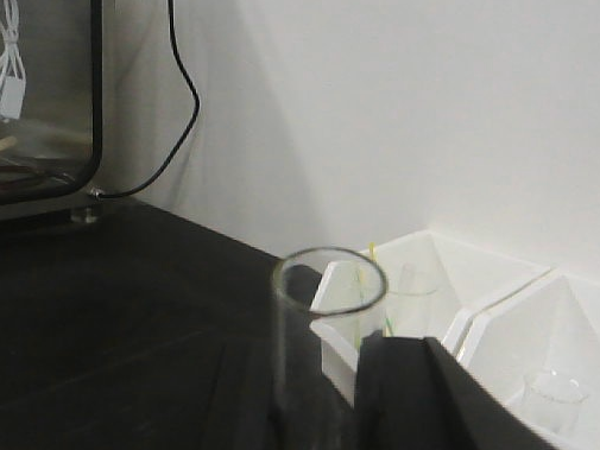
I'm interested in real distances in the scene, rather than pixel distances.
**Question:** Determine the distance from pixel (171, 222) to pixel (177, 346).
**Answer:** 0.404 meters

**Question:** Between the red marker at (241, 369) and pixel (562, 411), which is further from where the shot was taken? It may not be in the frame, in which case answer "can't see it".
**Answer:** can't see it

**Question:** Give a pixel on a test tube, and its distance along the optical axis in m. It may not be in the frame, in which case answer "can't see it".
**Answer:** (324, 362), 0.103 meters

